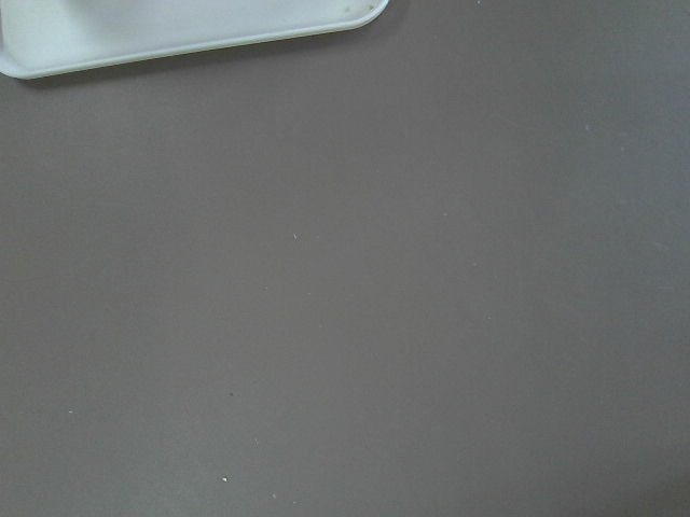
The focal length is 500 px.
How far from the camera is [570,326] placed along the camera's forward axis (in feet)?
1.096

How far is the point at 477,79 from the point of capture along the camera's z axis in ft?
1.118

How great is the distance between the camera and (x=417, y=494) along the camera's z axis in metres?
0.345

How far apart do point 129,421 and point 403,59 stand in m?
0.325

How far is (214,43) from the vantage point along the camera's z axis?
0.352 m

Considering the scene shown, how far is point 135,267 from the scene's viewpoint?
36.7 centimetres

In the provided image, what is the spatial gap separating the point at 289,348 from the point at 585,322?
202 mm

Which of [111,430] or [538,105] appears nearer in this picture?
[538,105]

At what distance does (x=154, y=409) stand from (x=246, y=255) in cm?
13.2

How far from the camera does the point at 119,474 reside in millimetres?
368

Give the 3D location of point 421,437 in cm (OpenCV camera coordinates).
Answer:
(5.2, 12.1, 34.5)

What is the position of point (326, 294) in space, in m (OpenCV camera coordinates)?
(-0.014, 0.023, 0.352)

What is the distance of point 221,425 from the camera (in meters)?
0.360

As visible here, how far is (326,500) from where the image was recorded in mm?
352

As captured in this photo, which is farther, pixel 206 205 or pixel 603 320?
pixel 206 205

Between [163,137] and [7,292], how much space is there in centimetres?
16.9

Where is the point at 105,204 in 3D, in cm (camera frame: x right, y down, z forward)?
(-17.7, -4.2, 37.0)

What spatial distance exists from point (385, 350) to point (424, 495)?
10.3 cm

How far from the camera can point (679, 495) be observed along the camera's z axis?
327 millimetres

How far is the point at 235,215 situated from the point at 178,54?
0.125m
